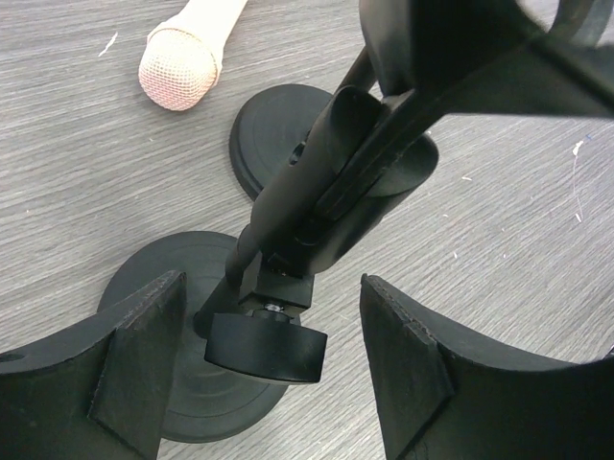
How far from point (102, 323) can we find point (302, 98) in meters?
0.246

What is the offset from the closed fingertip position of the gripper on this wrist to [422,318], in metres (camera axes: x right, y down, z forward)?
(0.040, 0.002, -0.048)

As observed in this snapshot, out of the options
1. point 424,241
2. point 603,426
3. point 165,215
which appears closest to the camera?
point 603,426

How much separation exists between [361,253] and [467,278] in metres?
0.090

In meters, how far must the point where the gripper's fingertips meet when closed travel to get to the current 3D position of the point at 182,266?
0.096

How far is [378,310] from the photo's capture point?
12.4 centimetres

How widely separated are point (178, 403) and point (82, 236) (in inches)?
4.18

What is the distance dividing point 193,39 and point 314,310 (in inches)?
7.16

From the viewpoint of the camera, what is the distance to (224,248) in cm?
24.3

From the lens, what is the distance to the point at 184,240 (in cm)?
23.8

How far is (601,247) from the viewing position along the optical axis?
39.3cm

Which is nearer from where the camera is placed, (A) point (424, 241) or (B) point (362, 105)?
(B) point (362, 105)

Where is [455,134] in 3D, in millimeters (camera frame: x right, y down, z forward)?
(131, -85, 377)

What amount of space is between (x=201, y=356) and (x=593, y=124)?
483mm

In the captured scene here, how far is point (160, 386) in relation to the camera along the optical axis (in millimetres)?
115

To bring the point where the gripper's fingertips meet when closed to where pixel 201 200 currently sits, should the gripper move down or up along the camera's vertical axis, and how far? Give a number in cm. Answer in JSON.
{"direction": "up", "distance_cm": 3.7}

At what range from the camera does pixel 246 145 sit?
27.1 cm

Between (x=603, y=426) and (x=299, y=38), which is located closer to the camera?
(x=603, y=426)

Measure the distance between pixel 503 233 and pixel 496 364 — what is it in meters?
0.313

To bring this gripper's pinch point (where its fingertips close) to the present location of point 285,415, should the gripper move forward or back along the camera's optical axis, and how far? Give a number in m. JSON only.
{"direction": "forward", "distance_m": 0.081}

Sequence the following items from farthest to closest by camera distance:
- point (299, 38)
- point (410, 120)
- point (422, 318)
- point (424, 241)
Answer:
point (299, 38)
point (424, 241)
point (422, 318)
point (410, 120)

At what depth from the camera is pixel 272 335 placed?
12.0 centimetres

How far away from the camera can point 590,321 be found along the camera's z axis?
1.150 feet

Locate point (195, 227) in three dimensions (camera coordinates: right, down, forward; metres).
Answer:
(-0.069, -0.001, 0.251)

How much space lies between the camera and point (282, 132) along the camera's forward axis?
28.3 centimetres

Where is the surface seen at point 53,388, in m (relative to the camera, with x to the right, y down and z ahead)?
(-0.038, 0.024, 0.058)

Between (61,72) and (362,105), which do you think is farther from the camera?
(61,72)
